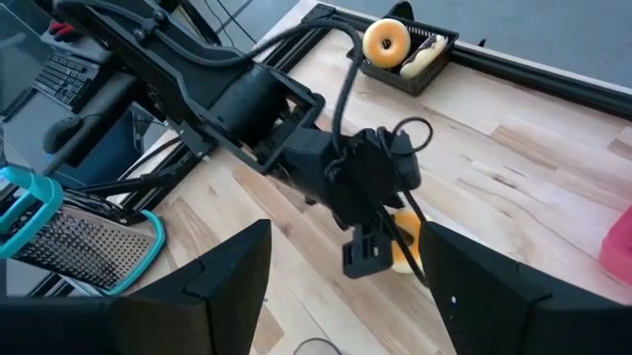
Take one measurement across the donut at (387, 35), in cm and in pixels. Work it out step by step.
True size ≈ 7.8 cm
Opposite edges: (386, 19), (386, 68)
Size in the image = 68 − 19 = 49 px
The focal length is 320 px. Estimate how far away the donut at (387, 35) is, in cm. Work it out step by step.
Depth = focal length × true size / size in the image = 320 × 7.8 / 49 = 50.9 cm
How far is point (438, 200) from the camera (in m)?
0.440
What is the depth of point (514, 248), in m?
0.376
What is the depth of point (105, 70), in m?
0.908
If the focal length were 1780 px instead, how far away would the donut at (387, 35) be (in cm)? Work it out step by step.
Depth = focal length × true size / size in the image = 1780 × 7.8 / 49 = 283.3 cm
